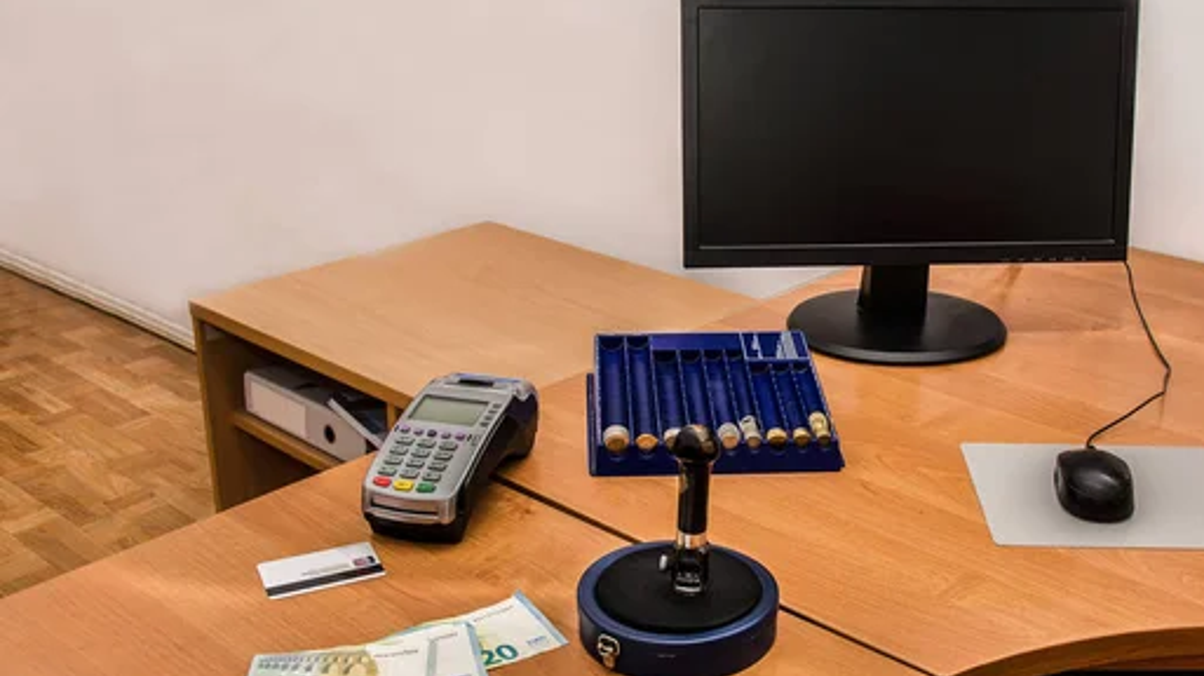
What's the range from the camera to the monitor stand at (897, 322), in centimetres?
Around 211.6 centimetres.
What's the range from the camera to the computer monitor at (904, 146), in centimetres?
Around 204.4 centimetres.
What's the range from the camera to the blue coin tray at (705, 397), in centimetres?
Around 189.7 centimetres.
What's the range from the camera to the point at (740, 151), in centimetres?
Around 202.4 centimetres.
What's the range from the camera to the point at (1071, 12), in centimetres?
Around 204.2 centimetres.
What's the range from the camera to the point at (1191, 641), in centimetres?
Around 164.3 centimetres.
